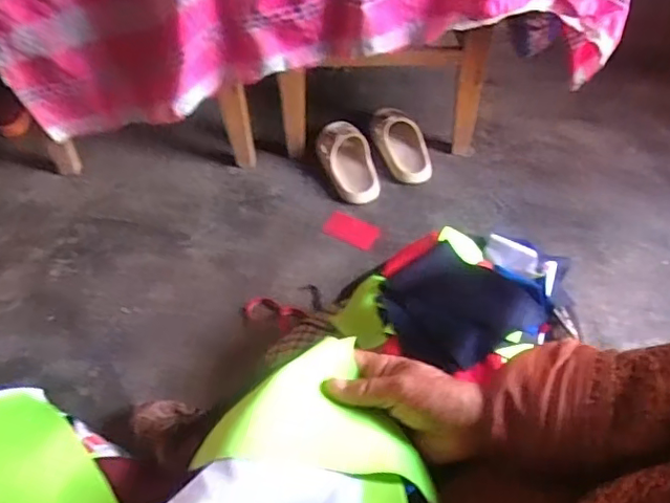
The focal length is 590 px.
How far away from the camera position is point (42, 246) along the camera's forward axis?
1.099 metres

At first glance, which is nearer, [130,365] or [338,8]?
[338,8]

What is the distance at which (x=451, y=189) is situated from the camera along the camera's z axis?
1.170m

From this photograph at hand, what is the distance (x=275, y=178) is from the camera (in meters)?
1.201

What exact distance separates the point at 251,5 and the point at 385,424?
2.259ft

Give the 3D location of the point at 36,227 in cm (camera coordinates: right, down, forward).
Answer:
(-53.1, -3.8, 113.1)

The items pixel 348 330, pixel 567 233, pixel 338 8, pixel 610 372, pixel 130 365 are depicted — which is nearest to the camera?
pixel 610 372

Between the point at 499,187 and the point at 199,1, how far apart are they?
2.077ft

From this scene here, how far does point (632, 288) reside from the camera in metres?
0.998

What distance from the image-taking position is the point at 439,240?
2.683 feet

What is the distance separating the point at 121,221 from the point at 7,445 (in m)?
0.783

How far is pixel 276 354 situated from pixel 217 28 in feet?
1.597

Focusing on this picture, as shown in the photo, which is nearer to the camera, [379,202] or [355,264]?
[355,264]

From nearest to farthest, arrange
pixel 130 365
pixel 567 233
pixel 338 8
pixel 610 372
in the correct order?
pixel 610 372
pixel 338 8
pixel 130 365
pixel 567 233

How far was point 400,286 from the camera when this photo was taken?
2.518 ft

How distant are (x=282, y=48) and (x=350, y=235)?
34.8cm

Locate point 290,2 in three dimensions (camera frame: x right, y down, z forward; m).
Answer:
(-0.058, -0.349, 0.875)

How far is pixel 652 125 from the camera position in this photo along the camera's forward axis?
121.2 centimetres

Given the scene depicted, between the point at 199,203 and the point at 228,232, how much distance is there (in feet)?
0.315

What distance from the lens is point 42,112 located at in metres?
1.095

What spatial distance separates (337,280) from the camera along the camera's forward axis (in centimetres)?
102.3

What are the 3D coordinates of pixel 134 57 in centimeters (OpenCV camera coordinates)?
(-31.4, -30.7, 100.9)

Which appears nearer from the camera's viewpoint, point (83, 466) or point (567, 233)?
point (83, 466)
